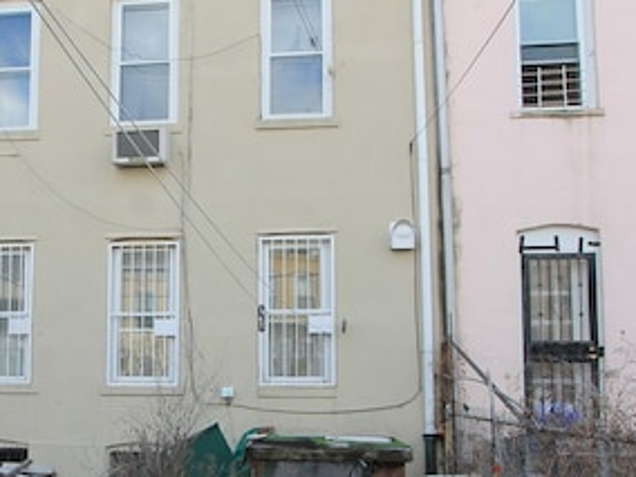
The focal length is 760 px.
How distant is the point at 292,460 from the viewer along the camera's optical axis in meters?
6.96

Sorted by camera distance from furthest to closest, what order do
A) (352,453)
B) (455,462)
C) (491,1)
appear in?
1. (491,1)
2. (455,462)
3. (352,453)

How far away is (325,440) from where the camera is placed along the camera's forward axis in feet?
23.9

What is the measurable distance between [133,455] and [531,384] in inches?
207

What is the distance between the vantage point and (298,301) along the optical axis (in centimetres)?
908

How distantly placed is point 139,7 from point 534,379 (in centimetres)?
661

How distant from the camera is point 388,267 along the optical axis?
908cm

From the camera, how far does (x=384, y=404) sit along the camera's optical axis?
8.75 metres

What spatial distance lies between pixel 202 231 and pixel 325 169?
164cm

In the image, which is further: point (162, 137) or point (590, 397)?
point (162, 137)

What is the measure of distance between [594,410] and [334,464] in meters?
2.27

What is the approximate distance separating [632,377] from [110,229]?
623 cm

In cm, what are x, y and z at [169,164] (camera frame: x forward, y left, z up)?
(923, 184, 89)

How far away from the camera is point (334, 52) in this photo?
962cm

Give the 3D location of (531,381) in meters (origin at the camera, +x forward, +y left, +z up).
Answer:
(8.99, -2.39, -1.66)

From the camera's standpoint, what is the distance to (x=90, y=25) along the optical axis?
31.5 ft

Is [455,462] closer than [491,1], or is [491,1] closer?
[455,462]

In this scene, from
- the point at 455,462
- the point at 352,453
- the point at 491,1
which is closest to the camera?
the point at 352,453

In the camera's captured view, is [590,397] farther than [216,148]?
No

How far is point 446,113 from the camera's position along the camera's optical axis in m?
9.48

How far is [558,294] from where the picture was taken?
364 inches

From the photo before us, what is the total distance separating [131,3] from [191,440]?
6.07 metres

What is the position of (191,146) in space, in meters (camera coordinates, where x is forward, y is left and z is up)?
(9.33, 1.57, 1.11)
